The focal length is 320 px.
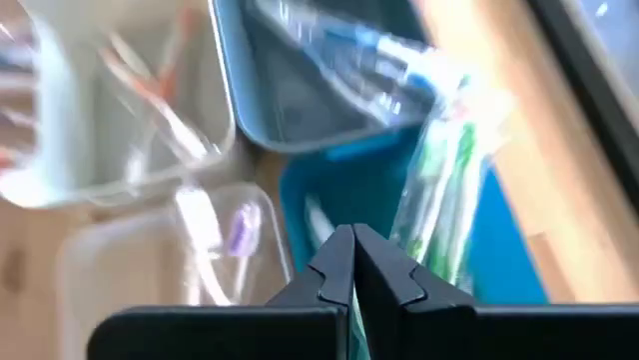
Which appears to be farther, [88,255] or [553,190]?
[553,190]

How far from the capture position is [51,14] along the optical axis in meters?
0.250

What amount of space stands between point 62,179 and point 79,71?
0.108m

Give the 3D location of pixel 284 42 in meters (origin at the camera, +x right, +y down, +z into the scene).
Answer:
(-0.036, -0.116, 0.274)

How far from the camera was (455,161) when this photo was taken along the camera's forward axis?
17.0 centimetres

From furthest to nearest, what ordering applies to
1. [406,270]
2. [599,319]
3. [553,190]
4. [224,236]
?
[553,190], [224,236], [406,270], [599,319]

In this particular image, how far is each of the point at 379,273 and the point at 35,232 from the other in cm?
30.3

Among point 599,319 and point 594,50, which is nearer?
point 599,319

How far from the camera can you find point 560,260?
234mm

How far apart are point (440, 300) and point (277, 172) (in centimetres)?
15.5

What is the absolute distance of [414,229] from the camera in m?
0.184

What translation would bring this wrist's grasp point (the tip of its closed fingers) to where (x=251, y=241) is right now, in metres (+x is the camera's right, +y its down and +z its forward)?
(-0.052, 0.016, 0.072)

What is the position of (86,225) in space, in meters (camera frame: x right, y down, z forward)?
(-0.189, 0.036, 0.252)

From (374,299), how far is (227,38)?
195 millimetres

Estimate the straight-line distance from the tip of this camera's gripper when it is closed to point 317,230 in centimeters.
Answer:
10.7

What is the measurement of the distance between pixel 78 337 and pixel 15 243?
0.136 m

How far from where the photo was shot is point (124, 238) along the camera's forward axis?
7.77 inches

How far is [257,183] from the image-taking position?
20.1cm

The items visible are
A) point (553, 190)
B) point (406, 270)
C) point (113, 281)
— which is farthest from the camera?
point (553, 190)

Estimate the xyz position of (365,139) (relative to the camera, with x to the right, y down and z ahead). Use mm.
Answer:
(23, -23, 190)

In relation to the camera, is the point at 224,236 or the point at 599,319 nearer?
the point at 599,319

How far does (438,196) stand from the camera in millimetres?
175

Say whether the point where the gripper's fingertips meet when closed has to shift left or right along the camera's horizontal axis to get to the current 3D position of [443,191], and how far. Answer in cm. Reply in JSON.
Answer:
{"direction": "right", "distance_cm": 5.3}

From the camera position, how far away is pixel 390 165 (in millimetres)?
213

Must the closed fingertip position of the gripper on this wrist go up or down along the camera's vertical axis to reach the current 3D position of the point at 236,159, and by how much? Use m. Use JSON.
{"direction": "up", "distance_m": 0.030}

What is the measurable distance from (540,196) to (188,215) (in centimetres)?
25.1

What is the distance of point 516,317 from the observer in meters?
0.034
